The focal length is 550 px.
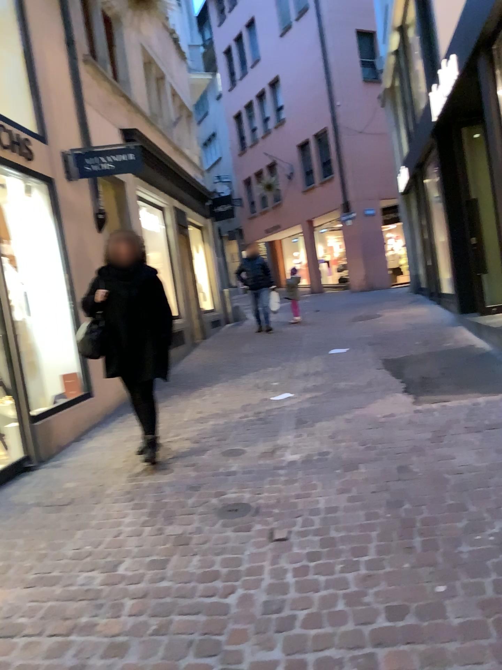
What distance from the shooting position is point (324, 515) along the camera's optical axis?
2.80m

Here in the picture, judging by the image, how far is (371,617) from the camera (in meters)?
1.96

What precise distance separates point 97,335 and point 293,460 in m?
1.70

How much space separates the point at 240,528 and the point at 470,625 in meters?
1.24

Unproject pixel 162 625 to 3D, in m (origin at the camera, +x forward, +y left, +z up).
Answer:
(2.12, 0.34, -1.14)

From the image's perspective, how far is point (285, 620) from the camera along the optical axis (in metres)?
2.04

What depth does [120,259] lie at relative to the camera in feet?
13.4

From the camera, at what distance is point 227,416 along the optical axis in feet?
16.2

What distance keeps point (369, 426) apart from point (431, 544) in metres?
1.71

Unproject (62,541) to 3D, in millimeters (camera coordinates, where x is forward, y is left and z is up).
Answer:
(2875, 973, -1113)

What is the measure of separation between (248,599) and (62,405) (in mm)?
3138

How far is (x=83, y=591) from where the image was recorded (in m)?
2.40

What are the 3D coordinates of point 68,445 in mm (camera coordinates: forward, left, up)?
(4754, 1564, -1008)

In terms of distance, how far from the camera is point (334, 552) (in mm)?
2428

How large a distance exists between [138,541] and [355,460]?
141cm

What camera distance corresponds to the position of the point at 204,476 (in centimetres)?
358

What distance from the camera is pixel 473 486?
2779 mm
